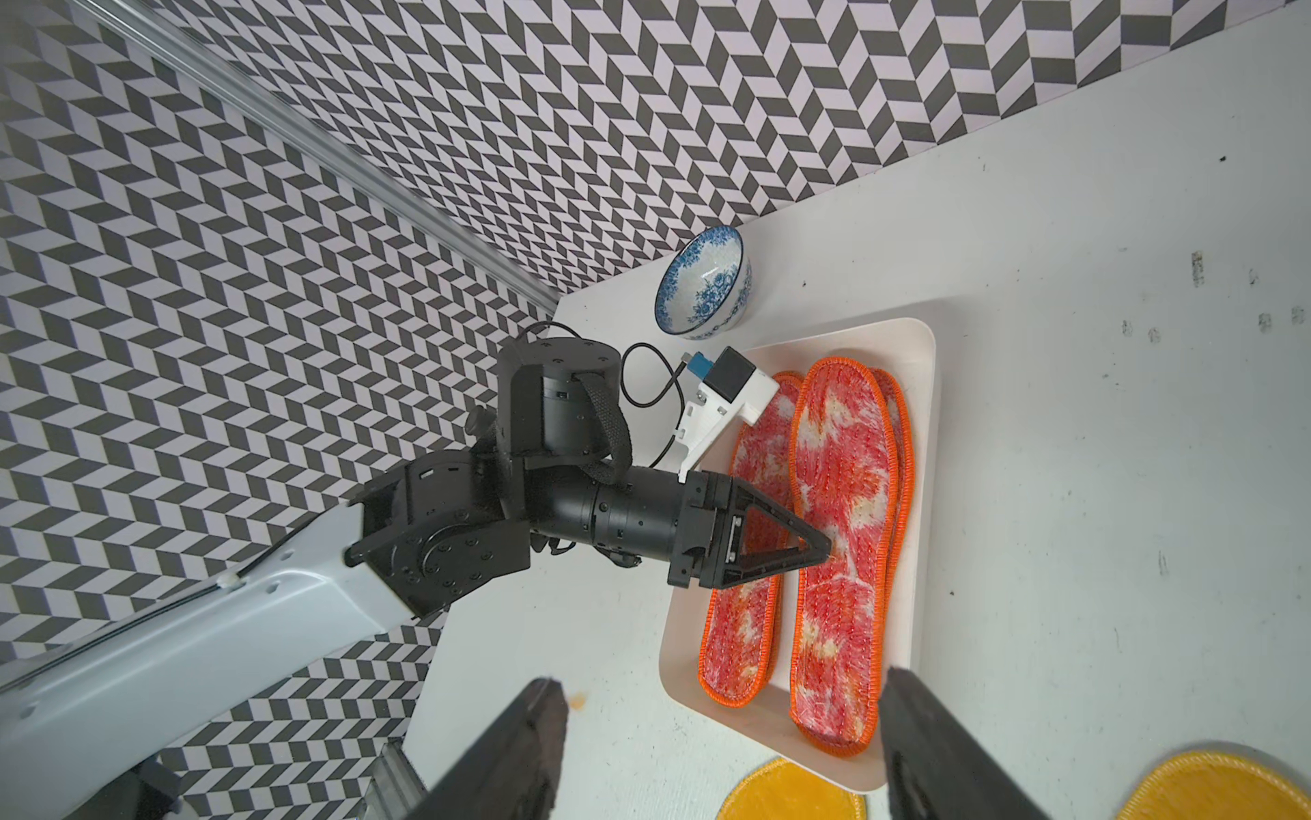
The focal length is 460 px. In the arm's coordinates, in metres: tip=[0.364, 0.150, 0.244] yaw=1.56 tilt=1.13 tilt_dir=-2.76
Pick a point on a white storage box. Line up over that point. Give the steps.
White storage box: at (918, 539)
Where the gripper would land: (954, 705)
Error right in the picture ≈ 0.004 m
Error up in the picture ≈ 0.082 m
Picture right, in the arm's axes = (cos(yaw), sin(yaw)) = (cos(1.56), sin(1.56)) = (0.011, 1.000)
Picture up, in the arm's axes = (-sin(yaw), cos(yaw)) = (-1.000, 0.011)
Move = error right * picture right + error up * picture up = 0.004 * (0.011, 1.000) + 0.082 * (-1.000, 0.011) = (-0.082, 0.005) m
New position = tip + move = (0.364, 0.150) + (-0.082, 0.005) = (0.282, 0.155) m
Distance to move = sqrt((-0.082)^2 + 0.005^2) = 0.082 m
Lined up before the move (within 0.02 m)? 0.082 >= 0.02, so no
